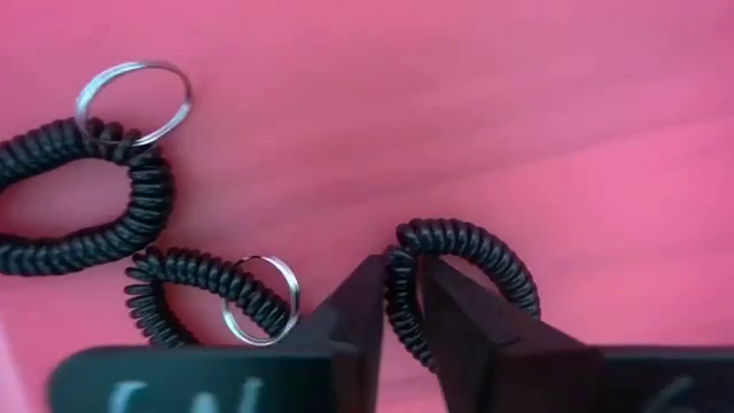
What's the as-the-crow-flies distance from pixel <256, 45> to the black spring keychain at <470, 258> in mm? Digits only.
81
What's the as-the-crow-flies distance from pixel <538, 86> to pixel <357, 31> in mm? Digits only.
51
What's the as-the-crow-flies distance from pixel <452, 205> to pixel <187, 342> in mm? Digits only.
88
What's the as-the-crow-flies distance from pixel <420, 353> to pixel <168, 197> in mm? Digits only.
84
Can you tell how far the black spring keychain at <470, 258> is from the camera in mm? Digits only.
104
